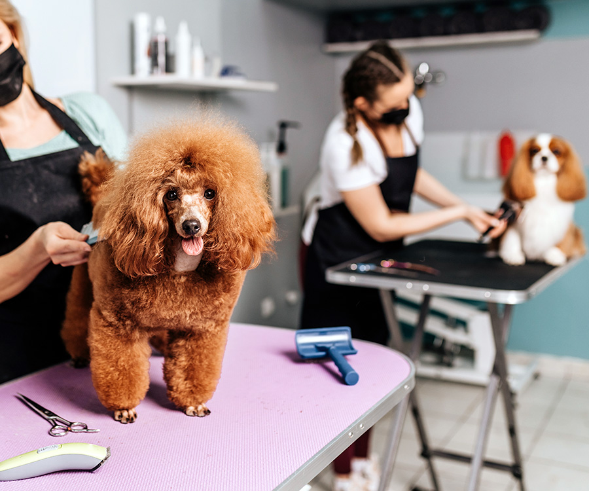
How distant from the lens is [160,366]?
1180mm

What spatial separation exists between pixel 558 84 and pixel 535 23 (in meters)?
0.33

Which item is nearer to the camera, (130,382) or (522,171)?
(130,382)

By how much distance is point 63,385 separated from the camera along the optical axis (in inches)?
43.4

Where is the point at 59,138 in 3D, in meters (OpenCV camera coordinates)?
(-0.47, -0.22, 1.25)

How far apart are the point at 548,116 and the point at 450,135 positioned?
498 millimetres

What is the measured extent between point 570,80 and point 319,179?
1339 mm

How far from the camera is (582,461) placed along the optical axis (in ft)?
7.95

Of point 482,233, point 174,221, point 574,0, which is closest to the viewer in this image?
point 174,221

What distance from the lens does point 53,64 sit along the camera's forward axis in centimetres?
191

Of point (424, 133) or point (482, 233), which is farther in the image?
point (424, 133)

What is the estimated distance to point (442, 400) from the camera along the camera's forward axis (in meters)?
2.99

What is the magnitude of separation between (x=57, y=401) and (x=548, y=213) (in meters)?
1.67

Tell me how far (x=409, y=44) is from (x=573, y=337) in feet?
5.82

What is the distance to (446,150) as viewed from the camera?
3.40 m

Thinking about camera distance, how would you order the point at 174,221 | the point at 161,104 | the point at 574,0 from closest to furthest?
1. the point at 174,221
2. the point at 161,104
3. the point at 574,0

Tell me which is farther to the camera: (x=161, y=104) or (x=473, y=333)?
(x=473, y=333)

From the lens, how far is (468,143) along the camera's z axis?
10.9 ft

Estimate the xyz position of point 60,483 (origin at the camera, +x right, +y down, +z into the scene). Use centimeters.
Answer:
(-30, 30, 79)

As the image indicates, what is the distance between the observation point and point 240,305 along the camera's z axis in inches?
111

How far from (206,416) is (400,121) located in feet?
4.32

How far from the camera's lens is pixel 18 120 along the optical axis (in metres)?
1.22

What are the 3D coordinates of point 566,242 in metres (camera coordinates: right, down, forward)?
(0.93, -0.01, 2.11)
